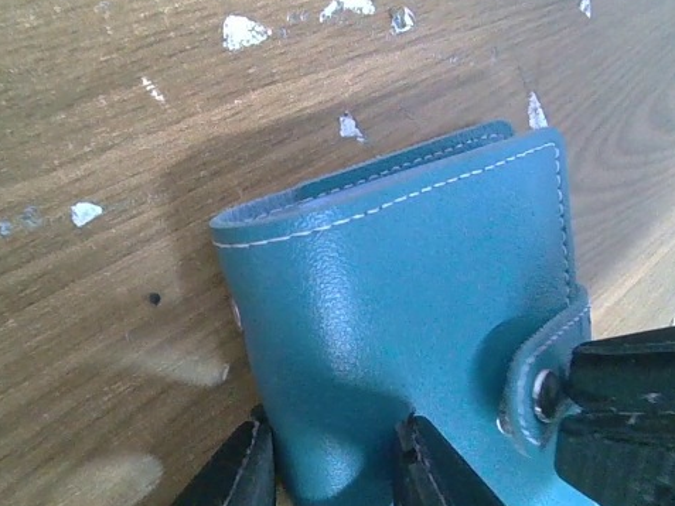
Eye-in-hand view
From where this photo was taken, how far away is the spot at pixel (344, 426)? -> The range from the camera to the spot at pixel (344, 426) is 8.5 cm.
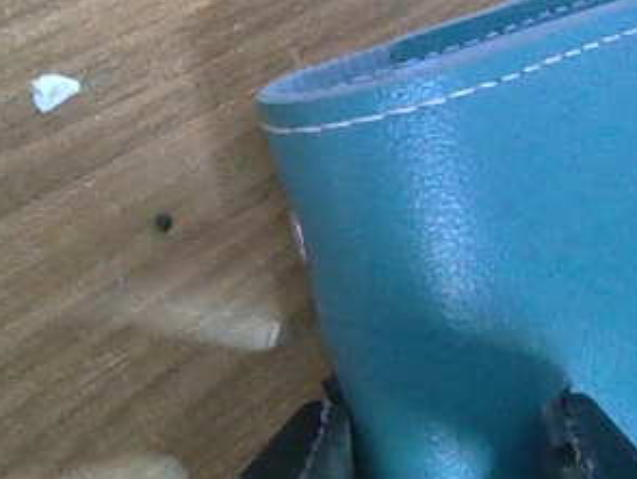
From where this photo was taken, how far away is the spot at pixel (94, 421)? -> The range from the camera to the spot at pixel (94, 421) is 8.9 cm.
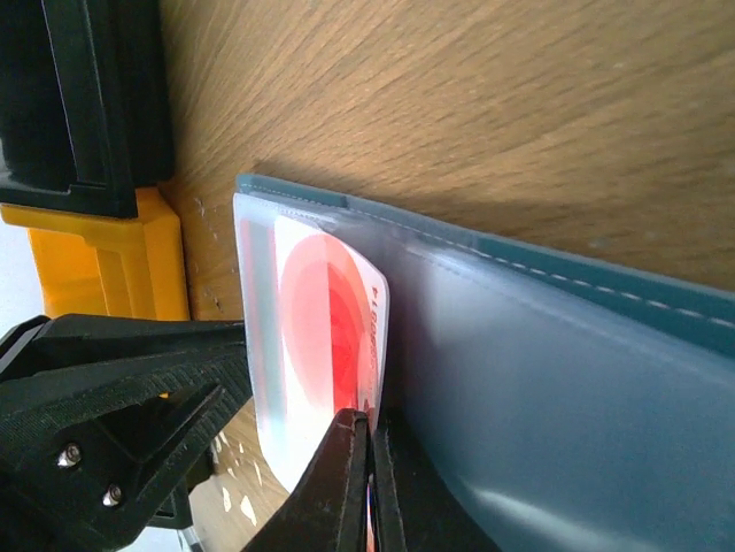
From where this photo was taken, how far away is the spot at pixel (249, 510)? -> The range from the camera to the spot at pixel (249, 510) is 26.7 cm.
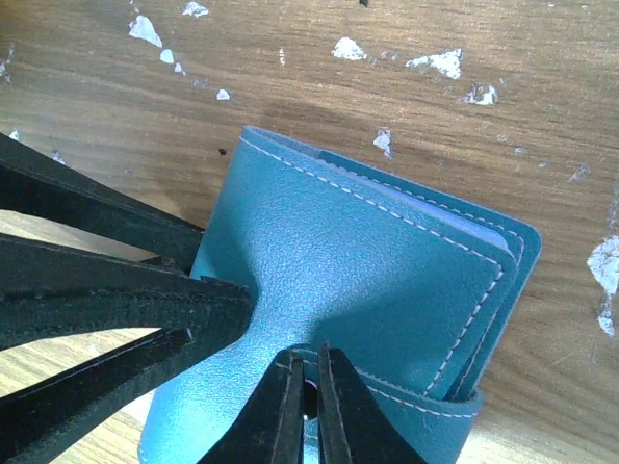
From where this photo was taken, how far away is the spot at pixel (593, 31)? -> The range from the camera to the spot at pixel (593, 31) is 8.8 cm.
